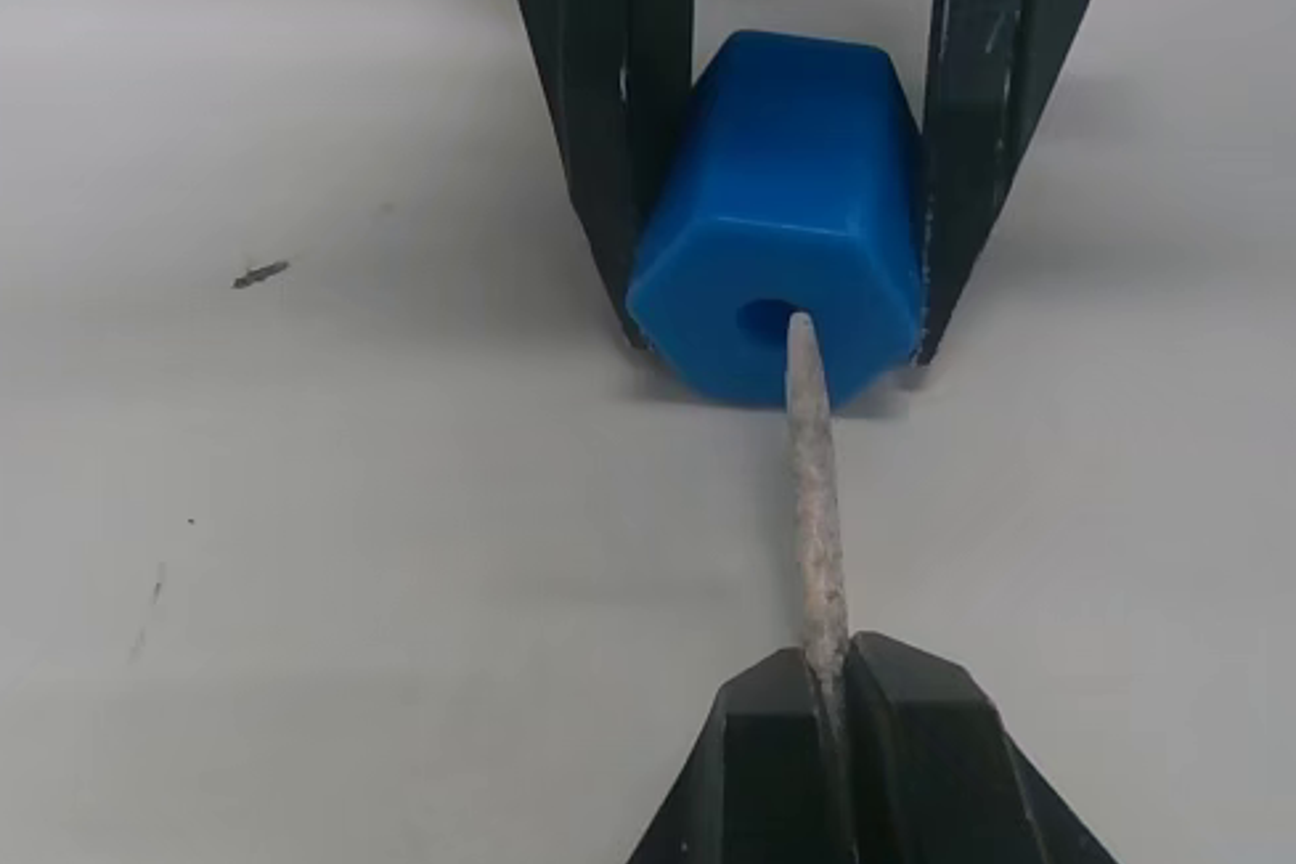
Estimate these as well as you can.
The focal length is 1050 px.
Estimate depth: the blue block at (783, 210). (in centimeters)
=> It's roughly 10.0 centimeters from the lens.
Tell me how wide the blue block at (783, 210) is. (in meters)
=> Just about 0.027 meters.
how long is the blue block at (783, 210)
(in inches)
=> Roughly 1.5 inches at its longest.
